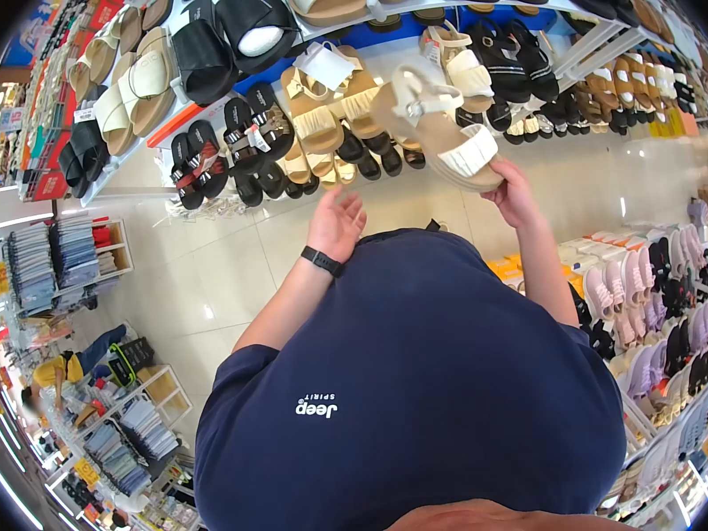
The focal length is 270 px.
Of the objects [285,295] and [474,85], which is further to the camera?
[474,85]

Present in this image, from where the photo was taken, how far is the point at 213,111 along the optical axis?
23.59 inches

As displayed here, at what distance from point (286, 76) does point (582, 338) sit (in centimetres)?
80.2

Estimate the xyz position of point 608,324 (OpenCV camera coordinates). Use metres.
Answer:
(1.164, 0.262, 0.809)

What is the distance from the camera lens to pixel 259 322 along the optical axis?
39.7 centimetres

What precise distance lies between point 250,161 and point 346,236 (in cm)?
35.0

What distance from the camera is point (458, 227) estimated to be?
151.3 cm

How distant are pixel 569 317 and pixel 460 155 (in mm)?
308

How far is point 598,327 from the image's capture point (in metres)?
0.857

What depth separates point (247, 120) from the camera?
0.580 m

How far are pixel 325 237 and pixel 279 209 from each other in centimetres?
137.2

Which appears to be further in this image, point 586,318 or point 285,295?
point 586,318

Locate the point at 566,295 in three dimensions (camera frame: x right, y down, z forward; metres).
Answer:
(0.340, 0.045, 0.335)

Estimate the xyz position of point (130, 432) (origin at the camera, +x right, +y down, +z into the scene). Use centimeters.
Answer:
(-196.6, 142.8, 140.4)

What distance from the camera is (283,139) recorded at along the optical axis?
57.2cm

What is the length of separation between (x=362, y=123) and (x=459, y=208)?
3.655 feet

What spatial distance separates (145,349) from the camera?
242.6 centimetres

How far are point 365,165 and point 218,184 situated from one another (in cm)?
92.4

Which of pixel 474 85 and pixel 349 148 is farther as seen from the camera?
pixel 349 148

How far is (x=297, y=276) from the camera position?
1.318 ft

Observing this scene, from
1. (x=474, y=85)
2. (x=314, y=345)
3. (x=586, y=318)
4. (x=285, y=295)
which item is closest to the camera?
(x=314, y=345)

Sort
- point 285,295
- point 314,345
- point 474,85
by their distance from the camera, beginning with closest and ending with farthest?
1. point 314,345
2. point 285,295
3. point 474,85

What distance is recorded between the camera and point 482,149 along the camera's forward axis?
34.2cm
